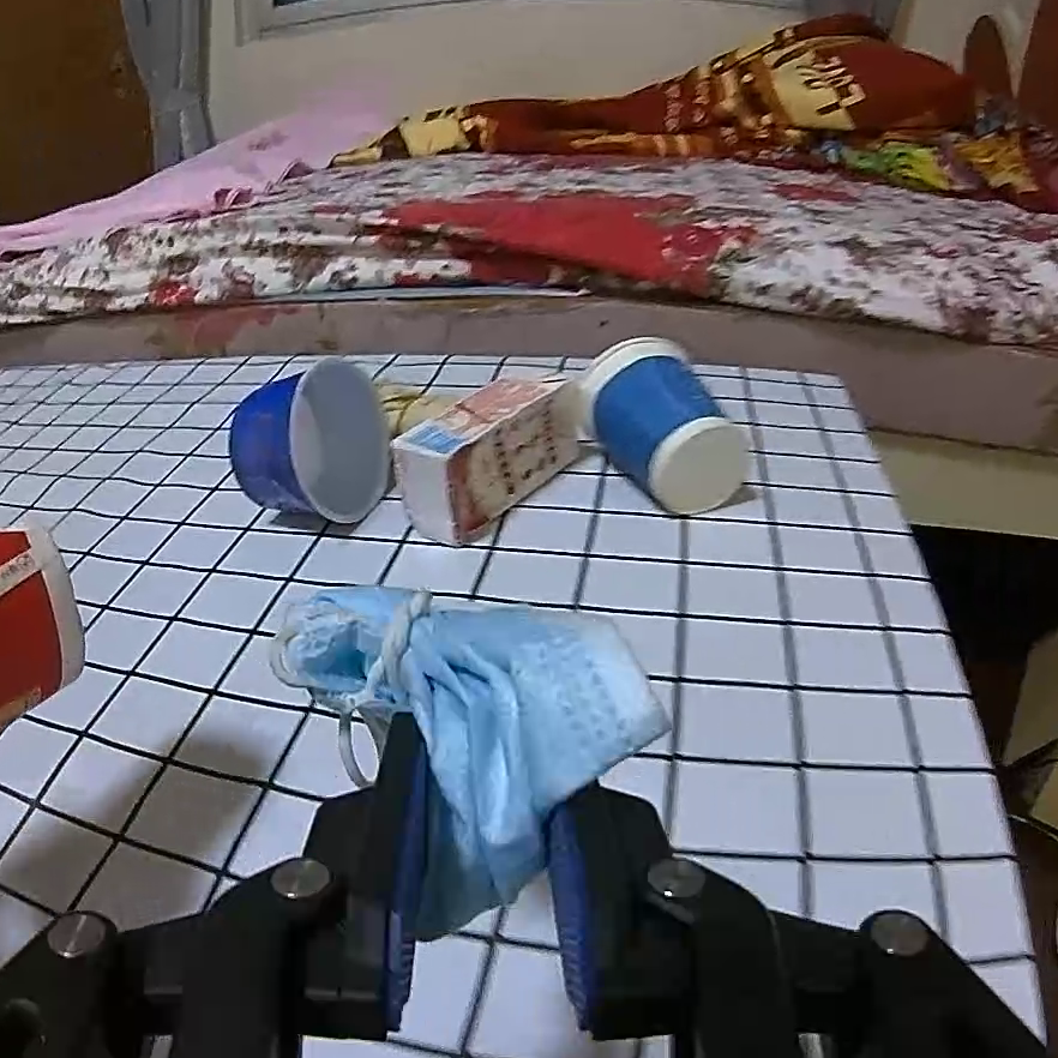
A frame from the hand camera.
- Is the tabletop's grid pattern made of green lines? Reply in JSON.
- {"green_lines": false, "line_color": "black"}
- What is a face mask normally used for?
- Covering the nose and mouth
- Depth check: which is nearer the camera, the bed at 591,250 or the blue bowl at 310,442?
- the blue bowl
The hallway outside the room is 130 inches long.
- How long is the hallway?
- 130 inches
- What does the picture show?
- A black gripper holds a crumpled light blue face mask over a white grid-patterned table with cups and a small box, in front of a bed with colourful bedding.
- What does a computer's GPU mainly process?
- Graphics and parallel calculations
